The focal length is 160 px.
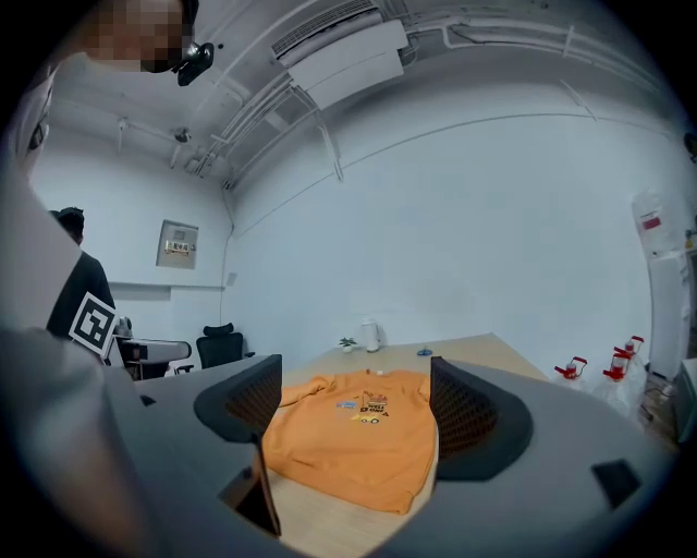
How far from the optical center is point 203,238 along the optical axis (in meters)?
1.616

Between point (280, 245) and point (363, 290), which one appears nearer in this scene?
point (363, 290)

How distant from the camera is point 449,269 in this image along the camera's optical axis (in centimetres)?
83.9

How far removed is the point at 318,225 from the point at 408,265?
0.773m

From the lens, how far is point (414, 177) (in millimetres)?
954

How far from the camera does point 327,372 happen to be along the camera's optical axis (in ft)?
2.272

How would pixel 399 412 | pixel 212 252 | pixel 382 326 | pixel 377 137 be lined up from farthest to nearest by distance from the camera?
pixel 212 252, pixel 377 137, pixel 382 326, pixel 399 412

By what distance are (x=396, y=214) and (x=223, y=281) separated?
6.892 feet

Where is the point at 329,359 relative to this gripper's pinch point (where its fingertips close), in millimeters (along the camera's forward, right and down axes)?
(778, -109, 405)

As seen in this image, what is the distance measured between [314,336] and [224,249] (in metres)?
1.739

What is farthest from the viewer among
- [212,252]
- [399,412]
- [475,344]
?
[212,252]

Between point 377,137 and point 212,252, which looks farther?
point 212,252

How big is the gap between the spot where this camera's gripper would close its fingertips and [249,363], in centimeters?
5.8

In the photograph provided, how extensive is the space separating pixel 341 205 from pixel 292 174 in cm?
79.7

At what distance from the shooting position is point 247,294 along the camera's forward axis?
1.683m

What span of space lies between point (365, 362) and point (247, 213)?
213.8 centimetres

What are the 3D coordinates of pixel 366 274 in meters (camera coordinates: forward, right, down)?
(1.064, 0.109, -0.030)

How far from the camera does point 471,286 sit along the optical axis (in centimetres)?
77.9

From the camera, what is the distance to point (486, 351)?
1.731 ft

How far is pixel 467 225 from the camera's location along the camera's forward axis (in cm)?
80.1

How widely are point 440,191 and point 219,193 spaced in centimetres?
268.2

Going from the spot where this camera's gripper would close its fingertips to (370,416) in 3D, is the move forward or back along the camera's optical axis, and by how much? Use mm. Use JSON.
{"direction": "forward", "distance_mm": 234}

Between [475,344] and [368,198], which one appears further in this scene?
[368,198]

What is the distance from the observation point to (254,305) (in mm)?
1611

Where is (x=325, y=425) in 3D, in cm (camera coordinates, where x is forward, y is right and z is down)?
(32.6, -6.1, 36.3)

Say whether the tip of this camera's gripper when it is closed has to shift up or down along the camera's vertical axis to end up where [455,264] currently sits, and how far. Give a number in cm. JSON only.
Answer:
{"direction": "up", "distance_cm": 13.4}

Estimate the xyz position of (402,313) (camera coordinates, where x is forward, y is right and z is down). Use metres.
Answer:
(0.943, 0.312, 0.205)
